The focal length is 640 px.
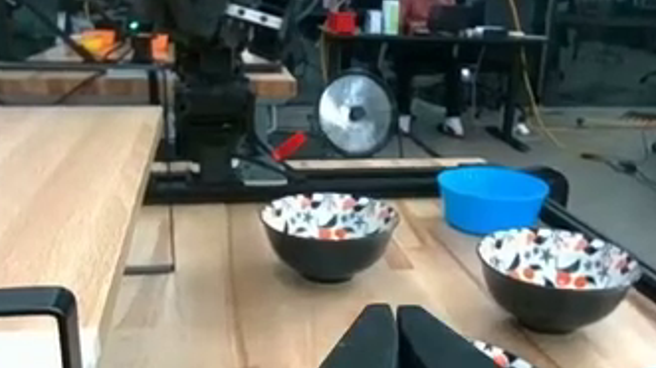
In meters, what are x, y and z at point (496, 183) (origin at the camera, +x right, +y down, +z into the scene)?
(0.193, -0.001, 0.736)

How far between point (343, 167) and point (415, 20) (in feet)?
13.979

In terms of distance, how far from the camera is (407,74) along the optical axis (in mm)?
5076

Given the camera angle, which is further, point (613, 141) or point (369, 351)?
point (613, 141)

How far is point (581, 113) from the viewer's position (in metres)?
5.623

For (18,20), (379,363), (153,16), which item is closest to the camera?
(379,363)

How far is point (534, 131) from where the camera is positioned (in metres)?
5.579

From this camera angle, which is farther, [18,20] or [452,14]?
[452,14]

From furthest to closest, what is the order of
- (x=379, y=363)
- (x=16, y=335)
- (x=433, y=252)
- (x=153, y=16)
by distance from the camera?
1. (x=433, y=252)
2. (x=153, y=16)
3. (x=16, y=335)
4. (x=379, y=363)

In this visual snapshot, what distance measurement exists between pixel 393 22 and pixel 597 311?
4.518 metres

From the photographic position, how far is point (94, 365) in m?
0.186

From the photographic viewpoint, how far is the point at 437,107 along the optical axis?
219.37 inches

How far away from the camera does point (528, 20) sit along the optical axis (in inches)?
213.22

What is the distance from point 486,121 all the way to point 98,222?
18.624 ft

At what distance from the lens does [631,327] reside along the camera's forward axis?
492 mm

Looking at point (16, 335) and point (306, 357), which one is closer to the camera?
point (16, 335)

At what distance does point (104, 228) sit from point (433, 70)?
5064mm

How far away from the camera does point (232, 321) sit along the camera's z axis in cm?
48.8

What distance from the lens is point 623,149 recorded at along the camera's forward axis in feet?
16.689

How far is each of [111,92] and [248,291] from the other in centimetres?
131.5

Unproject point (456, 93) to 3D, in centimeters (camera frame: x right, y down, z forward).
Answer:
(104.8, -72.4, 527.0)

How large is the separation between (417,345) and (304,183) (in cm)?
69.7

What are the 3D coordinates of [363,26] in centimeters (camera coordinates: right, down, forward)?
(26.5, -113.8, 478.5)
